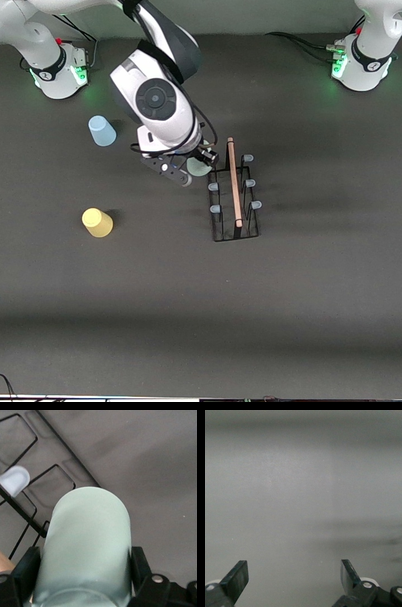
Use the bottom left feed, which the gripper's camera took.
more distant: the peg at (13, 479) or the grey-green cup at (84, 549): The peg
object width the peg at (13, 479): 2.5 cm
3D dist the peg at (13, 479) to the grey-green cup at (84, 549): 9.1 cm
